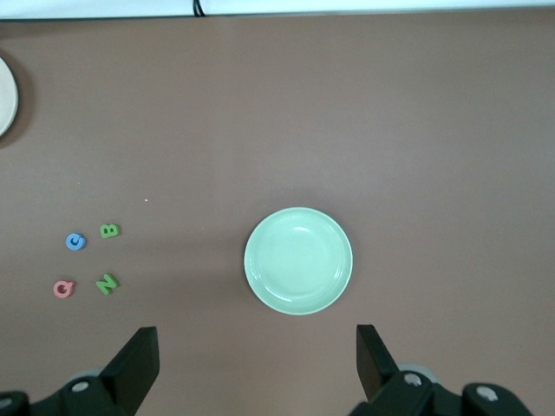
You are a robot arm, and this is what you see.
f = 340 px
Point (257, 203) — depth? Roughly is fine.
63 cm.

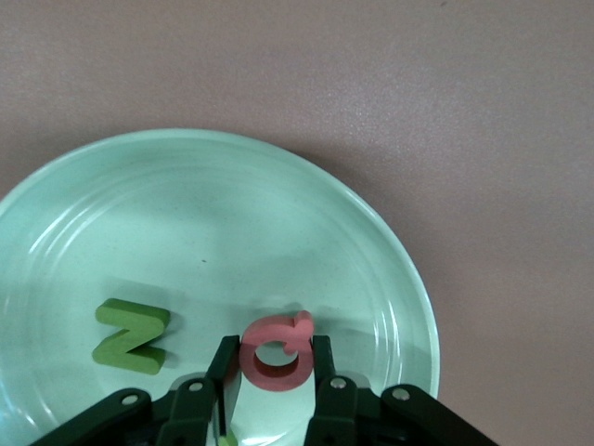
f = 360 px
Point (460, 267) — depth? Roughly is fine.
16 cm.

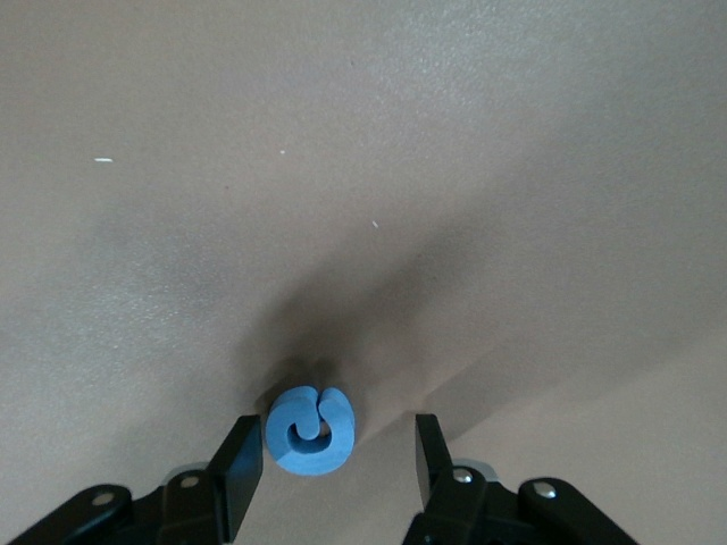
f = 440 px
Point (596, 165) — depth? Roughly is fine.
14 cm.

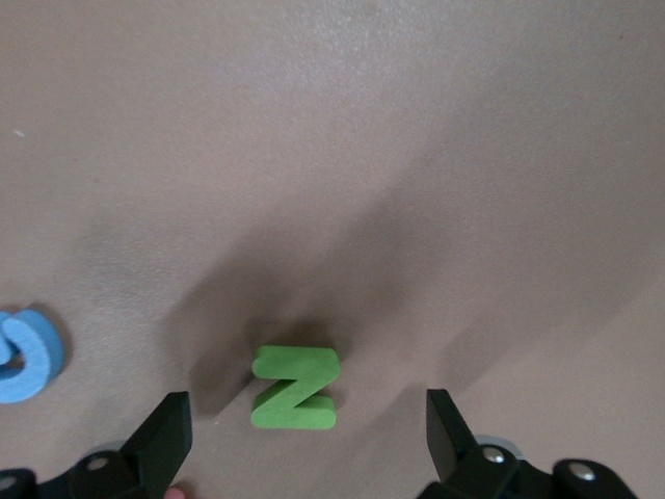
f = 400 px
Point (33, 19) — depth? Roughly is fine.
12 cm.

